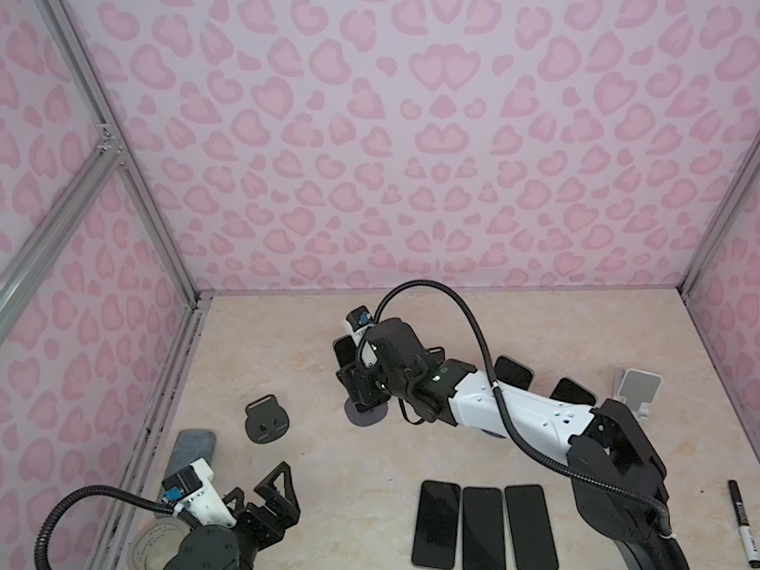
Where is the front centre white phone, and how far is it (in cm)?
(533, 546), 84.8 cm
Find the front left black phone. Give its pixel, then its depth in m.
(485, 504), 0.895 m
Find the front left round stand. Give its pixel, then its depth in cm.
(265, 422), 96.1 cm
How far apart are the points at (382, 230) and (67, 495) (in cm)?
79.0
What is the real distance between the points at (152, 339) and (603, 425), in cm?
93.6
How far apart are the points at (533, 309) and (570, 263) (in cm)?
13.7
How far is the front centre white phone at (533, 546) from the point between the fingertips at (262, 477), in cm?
45.0
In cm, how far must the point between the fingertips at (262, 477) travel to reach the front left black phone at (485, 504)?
38.7
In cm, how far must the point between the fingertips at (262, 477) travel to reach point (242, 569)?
15.1
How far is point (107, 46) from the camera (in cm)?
84.0
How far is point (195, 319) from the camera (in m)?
1.203
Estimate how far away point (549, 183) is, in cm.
106.0
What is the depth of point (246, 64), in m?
0.875
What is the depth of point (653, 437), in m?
0.990
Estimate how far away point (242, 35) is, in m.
0.841
